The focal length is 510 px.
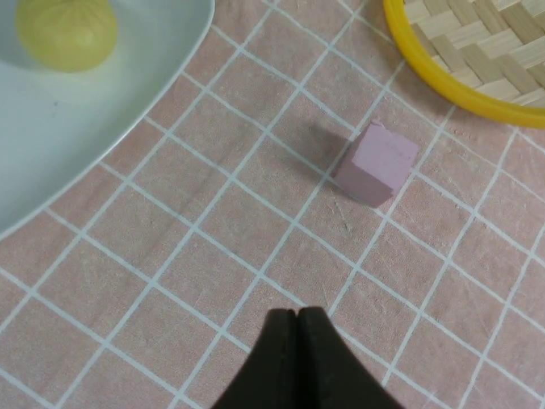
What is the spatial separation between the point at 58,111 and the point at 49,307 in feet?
0.37

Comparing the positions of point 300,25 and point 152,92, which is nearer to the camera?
point 152,92

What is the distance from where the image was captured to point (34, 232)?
0.29 metres

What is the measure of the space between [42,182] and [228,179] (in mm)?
106

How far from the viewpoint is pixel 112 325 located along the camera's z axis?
283 mm

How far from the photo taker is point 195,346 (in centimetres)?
28.9

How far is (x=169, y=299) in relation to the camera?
0.966 feet

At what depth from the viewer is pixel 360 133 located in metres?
0.35

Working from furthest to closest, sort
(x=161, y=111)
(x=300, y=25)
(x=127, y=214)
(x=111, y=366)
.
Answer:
(x=300, y=25) > (x=161, y=111) > (x=127, y=214) > (x=111, y=366)

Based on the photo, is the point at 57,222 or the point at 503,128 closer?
the point at 57,222

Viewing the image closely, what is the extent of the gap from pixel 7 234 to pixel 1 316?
46 millimetres

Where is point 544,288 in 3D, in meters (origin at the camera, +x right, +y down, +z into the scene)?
(0.183, 0.057, 0.348)

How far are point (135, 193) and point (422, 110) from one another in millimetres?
208

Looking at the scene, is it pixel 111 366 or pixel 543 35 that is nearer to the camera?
pixel 111 366

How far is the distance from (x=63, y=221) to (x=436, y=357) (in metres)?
0.24

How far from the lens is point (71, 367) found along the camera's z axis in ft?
0.89

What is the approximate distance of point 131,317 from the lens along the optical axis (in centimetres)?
28.7

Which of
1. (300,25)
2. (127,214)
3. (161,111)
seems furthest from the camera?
(300,25)

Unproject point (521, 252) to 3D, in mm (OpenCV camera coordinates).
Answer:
(170, 33, 352)

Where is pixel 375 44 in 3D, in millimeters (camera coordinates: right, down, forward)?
(75, -116, 378)

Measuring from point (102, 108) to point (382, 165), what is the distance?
0.17 metres

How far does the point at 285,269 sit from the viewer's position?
315mm

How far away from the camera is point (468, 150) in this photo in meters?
0.37
